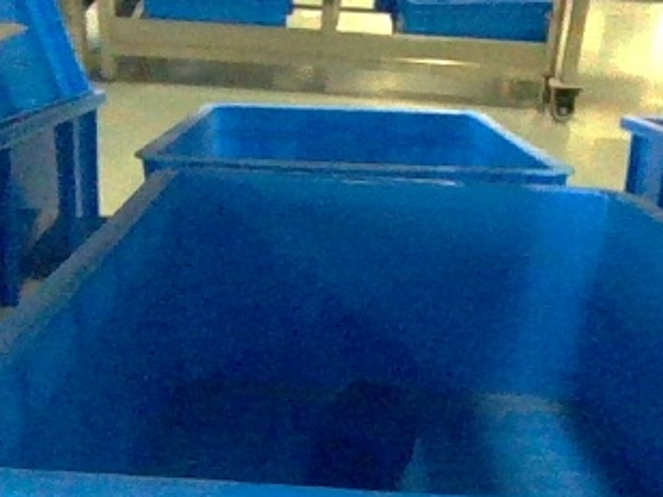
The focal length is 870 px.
Operator: What's the camera's distance to pixel (67, 377)? Give it in mm. Digits only.
Robot: 319
Operator: From this vantage point, how far off is pixel (543, 360)? Give it in mm. Digits only.
Robot: 620
Operator: Estimate the camera's range to pixel (549, 304). Give it in mm. Digits only.
Robot: 612
Operator: Which one is closer to the lens, pixel (646, 138) or pixel (433, 405), in this image?
Robot: pixel (433, 405)
Operator: Please estimate how far pixel (646, 138) lies from pixel (422, 143). Give it in mm. Digits only.
Robot: 246
